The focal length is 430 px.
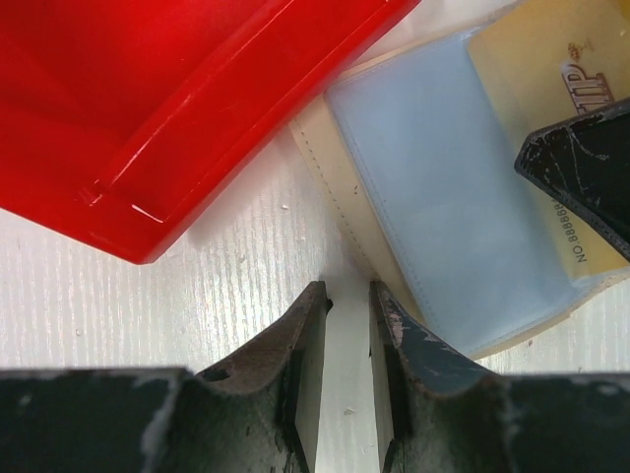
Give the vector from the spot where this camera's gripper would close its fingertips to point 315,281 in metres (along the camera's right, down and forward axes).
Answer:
(-0.011, -0.003, 0.003)

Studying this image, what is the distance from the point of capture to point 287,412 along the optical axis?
6.5cm

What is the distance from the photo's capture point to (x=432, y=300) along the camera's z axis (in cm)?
14.8

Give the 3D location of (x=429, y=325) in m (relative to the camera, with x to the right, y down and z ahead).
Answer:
(0.041, 0.032, 0.148)

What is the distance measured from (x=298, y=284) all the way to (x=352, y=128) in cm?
5.8

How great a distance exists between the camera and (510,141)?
0.462 feet

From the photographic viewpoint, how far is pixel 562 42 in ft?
0.42

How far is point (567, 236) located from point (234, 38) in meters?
0.12

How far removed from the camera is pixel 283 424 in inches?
2.46

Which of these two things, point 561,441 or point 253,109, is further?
point 253,109

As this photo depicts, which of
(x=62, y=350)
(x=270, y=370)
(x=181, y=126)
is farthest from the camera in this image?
(x=62, y=350)

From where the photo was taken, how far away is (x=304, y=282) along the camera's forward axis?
15.4 centimetres

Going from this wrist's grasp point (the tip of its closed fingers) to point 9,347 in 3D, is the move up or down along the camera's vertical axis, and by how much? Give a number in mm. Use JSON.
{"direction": "down", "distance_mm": 22}

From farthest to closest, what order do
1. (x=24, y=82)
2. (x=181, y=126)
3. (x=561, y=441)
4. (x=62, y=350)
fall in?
1. (x=62, y=350)
2. (x=24, y=82)
3. (x=181, y=126)
4. (x=561, y=441)

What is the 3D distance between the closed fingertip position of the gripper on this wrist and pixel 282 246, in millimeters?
28

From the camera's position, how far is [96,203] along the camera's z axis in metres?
0.11

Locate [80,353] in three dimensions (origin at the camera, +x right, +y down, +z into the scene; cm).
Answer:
(-8.6, 4.3, 16.5)

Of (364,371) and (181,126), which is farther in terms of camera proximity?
(364,371)

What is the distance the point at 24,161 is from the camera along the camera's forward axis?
105 millimetres

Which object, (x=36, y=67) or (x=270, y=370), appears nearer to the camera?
(x=270, y=370)

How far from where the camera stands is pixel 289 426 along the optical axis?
67 millimetres

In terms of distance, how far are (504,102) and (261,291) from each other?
108 millimetres

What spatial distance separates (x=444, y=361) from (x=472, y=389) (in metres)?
0.04

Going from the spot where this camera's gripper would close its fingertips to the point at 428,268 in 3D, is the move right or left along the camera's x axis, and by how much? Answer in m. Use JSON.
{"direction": "right", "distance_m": 0.029}

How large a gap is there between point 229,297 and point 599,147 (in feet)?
0.41

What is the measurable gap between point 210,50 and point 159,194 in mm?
63

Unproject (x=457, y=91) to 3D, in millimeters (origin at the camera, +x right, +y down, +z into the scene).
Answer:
(49, -50, 142)
